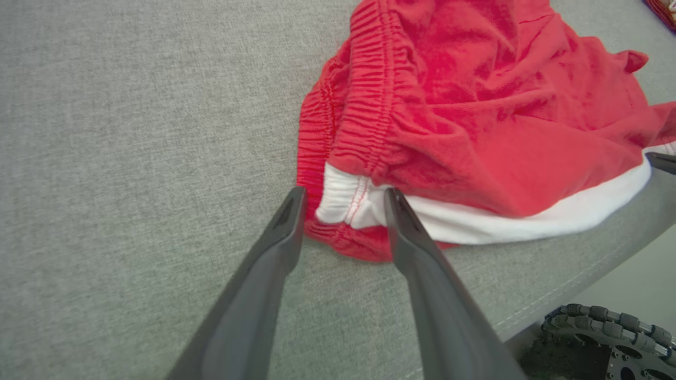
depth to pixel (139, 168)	4.2 inches
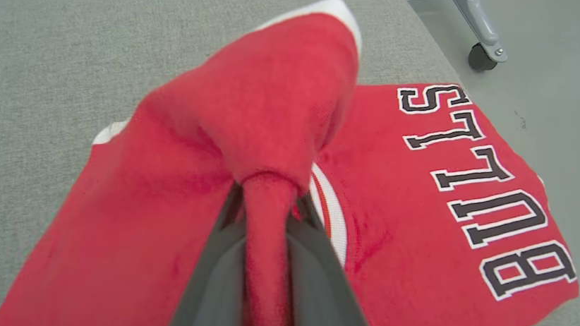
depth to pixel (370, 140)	8.6 inches
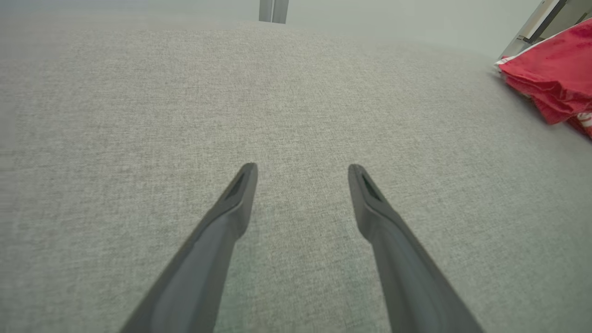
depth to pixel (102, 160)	4.9 inches
